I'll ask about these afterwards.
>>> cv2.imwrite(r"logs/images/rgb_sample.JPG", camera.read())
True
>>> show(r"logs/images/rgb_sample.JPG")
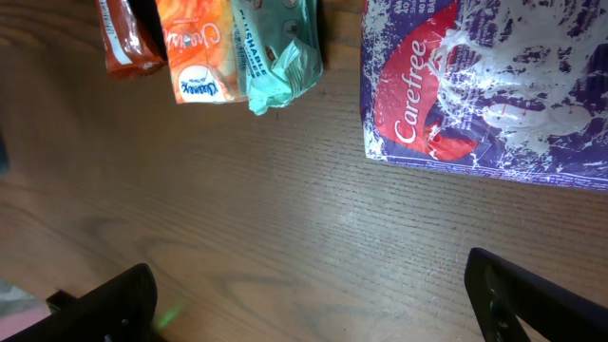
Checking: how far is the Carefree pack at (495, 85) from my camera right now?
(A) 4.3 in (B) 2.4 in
A
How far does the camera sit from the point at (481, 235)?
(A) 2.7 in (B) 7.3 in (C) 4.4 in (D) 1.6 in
B
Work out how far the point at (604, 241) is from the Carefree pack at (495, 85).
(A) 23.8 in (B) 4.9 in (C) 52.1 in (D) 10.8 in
B
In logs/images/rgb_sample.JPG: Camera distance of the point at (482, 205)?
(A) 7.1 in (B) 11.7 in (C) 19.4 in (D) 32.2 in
A
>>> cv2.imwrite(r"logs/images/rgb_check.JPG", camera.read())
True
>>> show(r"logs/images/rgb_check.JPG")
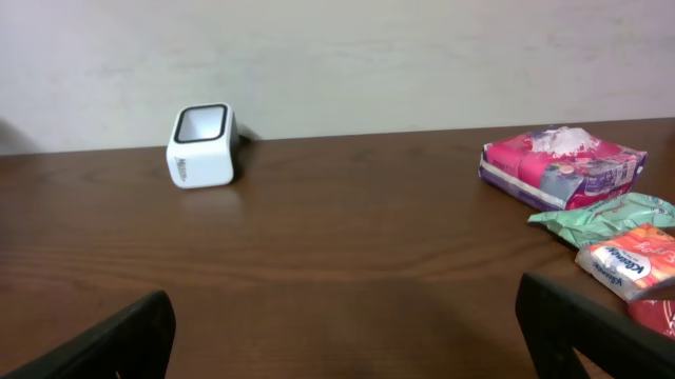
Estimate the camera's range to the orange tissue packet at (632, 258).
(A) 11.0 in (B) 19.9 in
A
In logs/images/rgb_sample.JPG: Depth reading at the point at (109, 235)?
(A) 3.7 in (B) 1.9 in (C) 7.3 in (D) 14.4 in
D
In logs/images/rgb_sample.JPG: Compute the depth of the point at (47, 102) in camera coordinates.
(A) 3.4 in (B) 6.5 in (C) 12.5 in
C
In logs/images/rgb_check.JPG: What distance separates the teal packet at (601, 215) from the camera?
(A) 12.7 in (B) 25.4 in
A
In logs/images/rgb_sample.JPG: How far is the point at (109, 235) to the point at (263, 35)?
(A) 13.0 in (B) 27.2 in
A
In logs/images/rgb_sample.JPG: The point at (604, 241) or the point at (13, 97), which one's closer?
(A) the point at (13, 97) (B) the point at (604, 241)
B
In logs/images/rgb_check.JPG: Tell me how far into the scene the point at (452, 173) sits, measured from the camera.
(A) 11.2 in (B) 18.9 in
B
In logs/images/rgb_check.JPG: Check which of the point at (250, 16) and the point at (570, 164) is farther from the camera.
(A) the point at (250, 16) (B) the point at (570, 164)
A
